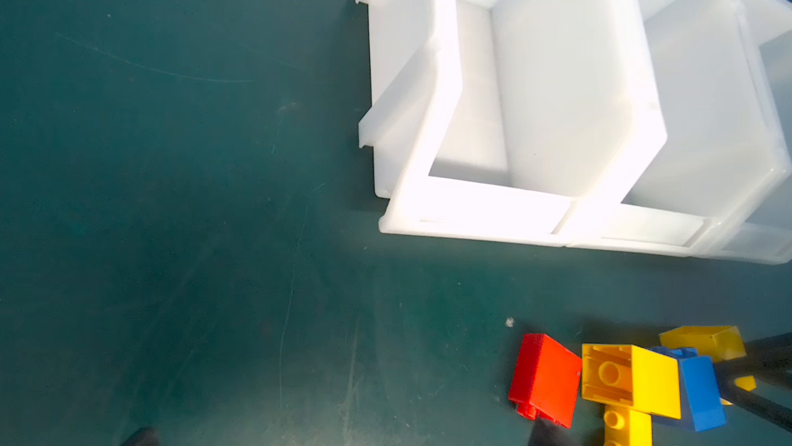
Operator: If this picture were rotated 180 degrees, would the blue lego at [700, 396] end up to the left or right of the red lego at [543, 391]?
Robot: left
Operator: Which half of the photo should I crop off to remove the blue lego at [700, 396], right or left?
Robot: right
